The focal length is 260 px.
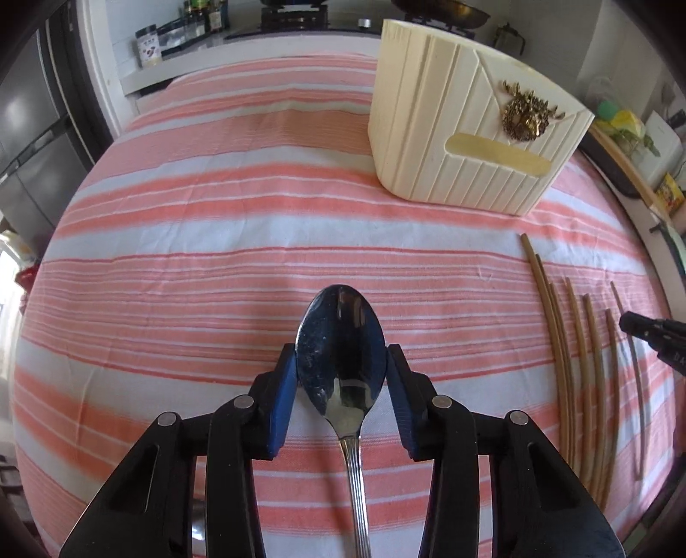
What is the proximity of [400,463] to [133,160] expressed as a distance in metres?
0.360

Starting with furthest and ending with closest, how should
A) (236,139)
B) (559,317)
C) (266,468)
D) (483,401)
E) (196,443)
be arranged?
(236,139)
(559,317)
(483,401)
(266,468)
(196,443)

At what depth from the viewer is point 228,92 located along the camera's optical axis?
0.930 ft

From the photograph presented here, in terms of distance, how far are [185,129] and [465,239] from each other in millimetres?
312

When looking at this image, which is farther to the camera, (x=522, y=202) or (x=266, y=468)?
(x=522, y=202)

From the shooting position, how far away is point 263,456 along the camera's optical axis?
0.204 feet

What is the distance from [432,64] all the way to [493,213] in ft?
0.451

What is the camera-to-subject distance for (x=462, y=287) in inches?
6.14

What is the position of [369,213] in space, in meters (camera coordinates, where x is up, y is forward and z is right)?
(0.049, 0.179, 0.020)

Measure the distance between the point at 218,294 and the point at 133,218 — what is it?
0.396 feet

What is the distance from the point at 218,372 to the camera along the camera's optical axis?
122mm

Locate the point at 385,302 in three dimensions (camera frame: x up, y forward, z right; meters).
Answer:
(-0.010, 0.148, 0.025)

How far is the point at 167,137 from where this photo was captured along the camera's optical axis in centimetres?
22.4

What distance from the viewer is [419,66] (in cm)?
10.5

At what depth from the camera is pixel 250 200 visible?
0.581 ft

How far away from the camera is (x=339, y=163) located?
0.665 feet

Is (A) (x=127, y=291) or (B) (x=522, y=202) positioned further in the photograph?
(B) (x=522, y=202)
